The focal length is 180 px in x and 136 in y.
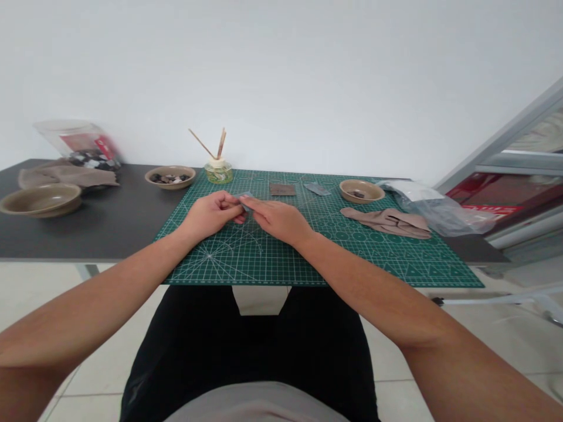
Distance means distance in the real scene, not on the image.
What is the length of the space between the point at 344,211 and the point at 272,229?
0.738 ft

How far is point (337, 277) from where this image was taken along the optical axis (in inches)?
10.94

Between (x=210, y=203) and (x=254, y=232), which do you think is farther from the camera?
(x=254, y=232)

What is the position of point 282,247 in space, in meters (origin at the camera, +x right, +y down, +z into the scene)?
(0.001, 0.092, 0.348)

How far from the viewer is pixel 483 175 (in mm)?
1354

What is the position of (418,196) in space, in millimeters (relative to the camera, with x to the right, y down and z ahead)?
(339, -48, 468)

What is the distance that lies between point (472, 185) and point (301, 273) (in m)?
1.85

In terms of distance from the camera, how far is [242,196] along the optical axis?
34.8 cm

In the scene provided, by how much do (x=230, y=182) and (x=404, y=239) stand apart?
1.513 ft

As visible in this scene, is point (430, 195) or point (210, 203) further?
point (430, 195)

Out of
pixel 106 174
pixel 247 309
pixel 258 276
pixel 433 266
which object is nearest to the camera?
pixel 258 276

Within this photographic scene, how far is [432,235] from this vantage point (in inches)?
16.43

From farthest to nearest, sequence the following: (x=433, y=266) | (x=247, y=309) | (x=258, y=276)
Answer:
1. (x=247, y=309)
2. (x=433, y=266)
3. (x=258, y=276)

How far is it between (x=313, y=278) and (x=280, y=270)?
0.06 metres

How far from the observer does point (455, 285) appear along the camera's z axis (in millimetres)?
335

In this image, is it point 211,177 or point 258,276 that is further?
point 211,177

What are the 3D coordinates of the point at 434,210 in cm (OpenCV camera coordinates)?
(37.7, -0.2, 46.9)

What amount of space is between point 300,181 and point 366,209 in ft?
0.69

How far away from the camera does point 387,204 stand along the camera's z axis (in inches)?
19.90

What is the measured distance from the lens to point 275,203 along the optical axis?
1.065 feet

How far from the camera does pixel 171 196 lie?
478 mm

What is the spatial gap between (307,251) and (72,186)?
0.51 m

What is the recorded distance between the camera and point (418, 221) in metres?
0.42
